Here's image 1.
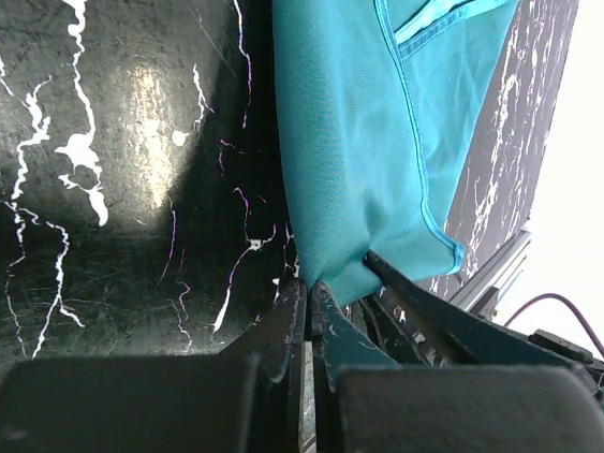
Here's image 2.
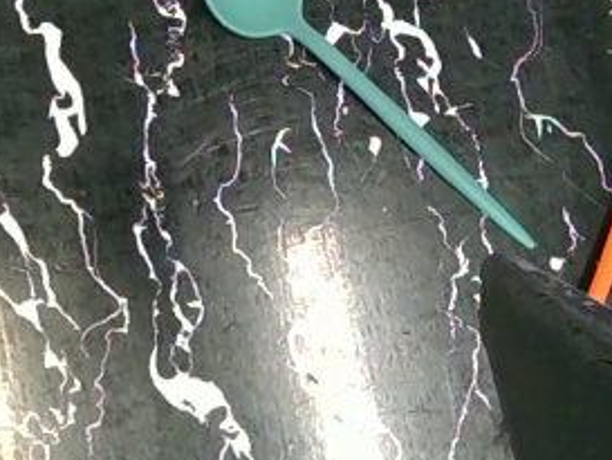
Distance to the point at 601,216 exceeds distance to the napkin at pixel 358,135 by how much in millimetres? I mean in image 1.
about 435 mm

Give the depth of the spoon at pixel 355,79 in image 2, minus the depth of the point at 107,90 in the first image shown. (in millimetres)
233 mm

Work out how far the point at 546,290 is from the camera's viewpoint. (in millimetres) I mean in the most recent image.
about 130 mm

